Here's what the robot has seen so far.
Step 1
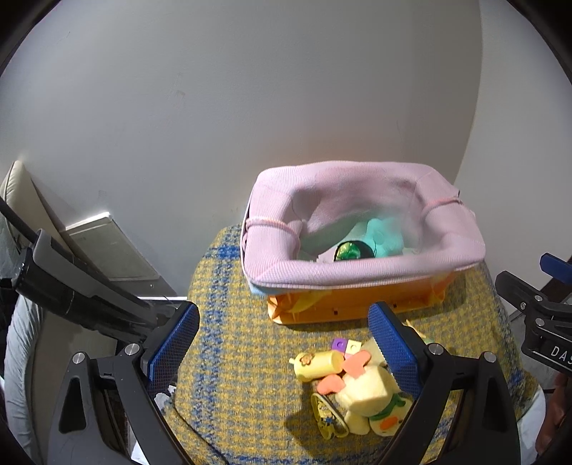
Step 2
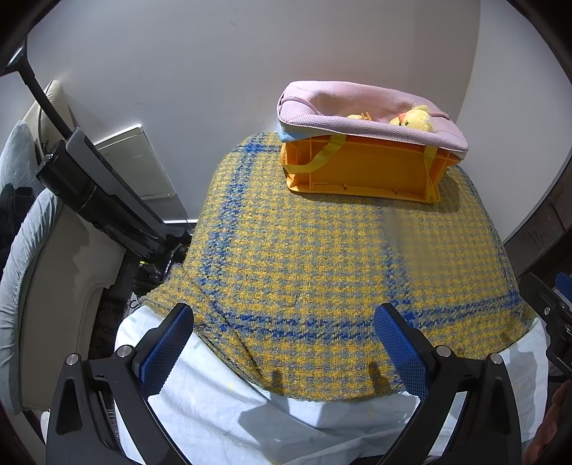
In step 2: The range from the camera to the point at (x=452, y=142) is 7.5 inches.
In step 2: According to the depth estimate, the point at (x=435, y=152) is 8.3 inches from the camera.
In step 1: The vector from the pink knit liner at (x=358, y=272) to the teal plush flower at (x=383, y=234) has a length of 7.3 inches.
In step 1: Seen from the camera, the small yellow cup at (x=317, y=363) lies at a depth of 9.3 inches.
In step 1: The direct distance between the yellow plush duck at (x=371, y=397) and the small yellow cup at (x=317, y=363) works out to 3.2 inches.
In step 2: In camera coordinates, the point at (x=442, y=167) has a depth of 9.1 inches.
